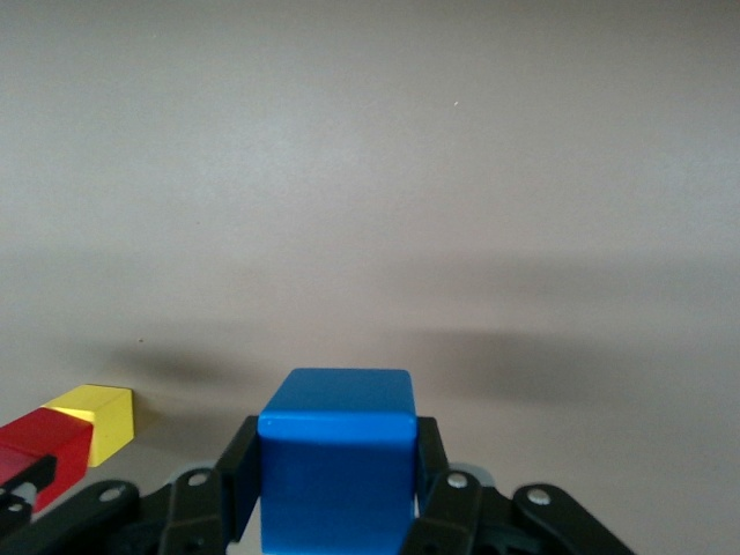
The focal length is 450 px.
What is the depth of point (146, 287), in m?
0.384
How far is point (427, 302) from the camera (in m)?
0.356
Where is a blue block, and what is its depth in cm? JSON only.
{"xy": [335, 428], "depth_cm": 13.7}
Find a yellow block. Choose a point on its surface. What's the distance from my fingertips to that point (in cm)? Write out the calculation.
Where the fingertips would meet: at (343, 442), depth: about 16.4 cm
Yellow block: at (106, 407), depth: about 37.3 cm
Forward = object depth - fingertip depth = 37.3 - 16.4 = 20.9 cm
Right of the fingertips: about -21.3 cm
Down from the fingertips: about 4.8 cm
Total distance = sqrt(forward^2 + right^2 + down^2) = sqrt(20.9^2 + (-21.3)^2 + 4.8^2) = 30.2 cm
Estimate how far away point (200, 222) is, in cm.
36.9
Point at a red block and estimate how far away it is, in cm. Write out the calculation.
Location: (42, 433)
Edge pixels: (33, 411), (72, 485)
Size in pixels = sqrt((72 - 33)^2 + (485 - 411)^2) = 84 px
Actual size: about 6.7 cm
Distance from the camera = focal length * actual size / size in pixels = 450 * 6.7 / 84 = 35.9 cm
